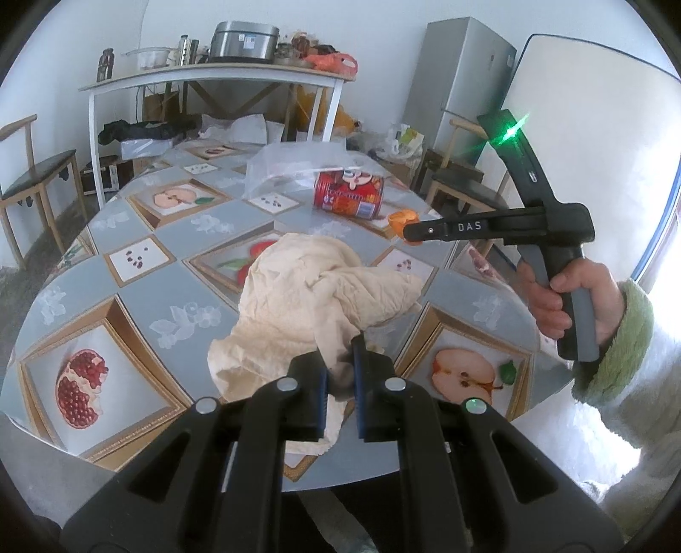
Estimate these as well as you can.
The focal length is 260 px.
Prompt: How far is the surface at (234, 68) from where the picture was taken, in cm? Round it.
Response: Around 68 cm.

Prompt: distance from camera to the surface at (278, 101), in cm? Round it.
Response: Around 157 cm.

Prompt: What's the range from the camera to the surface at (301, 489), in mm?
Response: Around 103 mm.

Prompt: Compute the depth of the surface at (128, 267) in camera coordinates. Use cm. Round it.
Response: Around 19 cm.

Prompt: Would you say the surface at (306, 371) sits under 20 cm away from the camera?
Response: Yes.

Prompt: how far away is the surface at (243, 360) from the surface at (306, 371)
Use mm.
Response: Around 36 mm.

